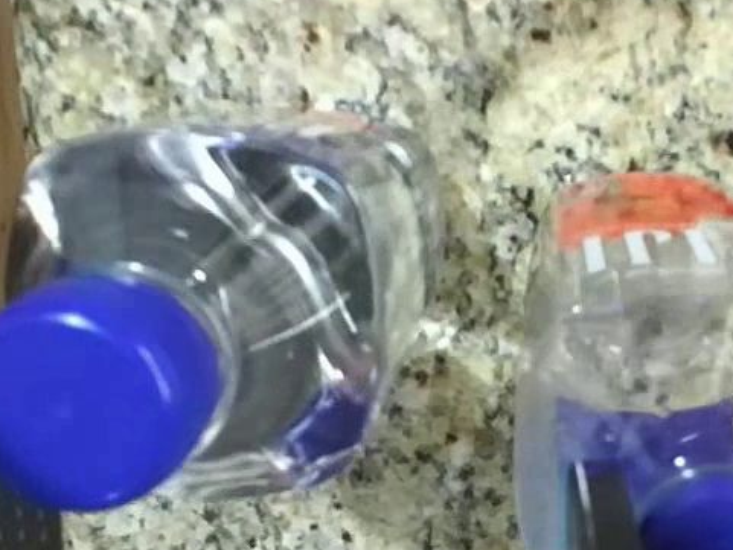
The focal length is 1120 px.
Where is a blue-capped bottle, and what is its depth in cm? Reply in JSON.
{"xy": [182, 358], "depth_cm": 14.8}
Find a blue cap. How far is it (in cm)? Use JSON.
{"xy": [87, 374], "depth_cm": 14.1}
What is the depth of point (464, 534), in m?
0.343
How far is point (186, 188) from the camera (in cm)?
17.5
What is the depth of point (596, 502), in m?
0.159
